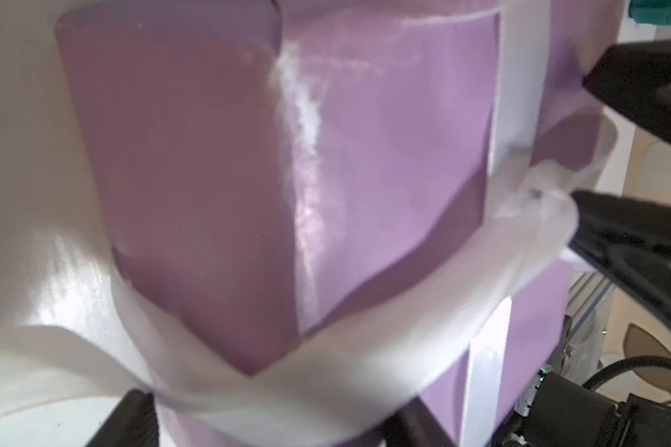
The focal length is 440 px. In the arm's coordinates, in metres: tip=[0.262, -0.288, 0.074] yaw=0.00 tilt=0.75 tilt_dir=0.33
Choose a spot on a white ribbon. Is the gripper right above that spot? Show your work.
White ribbon: pixel (105, 349)
Spot straight below the gripper: (272, 413)
Gap right in the picture ≈ -0.014 m
Gap up in the picture ≈ -0.011 m (as if seen from straight overhead; perspective puts the point's pixel above the landing spot)
Picture right, in the arm's axes = (cos(yaw), sin(yaw)) = (cos(0.00), sin(0.00)) = (1.000, 0.000)
Picture up, in the arm's axes = (-sin(yaw), cos(yaw)) = (0.000, 1.000)
Move = gap right × picture right + gap up × picture up = -0.014 × (1.000, 0.000) + (-0.011) × (0.000, 1.000) = (-0.014, -0.011) m
Target = tip + move = (0.262, -0.288) + (-0.014, -0.011) = (0.248, -0.299) m
Distance to move = √((-0.014)² + (-0.011)²) = 0.018 m
Lined up (within 0.02 m)? 0.018 < 0.02, so yes
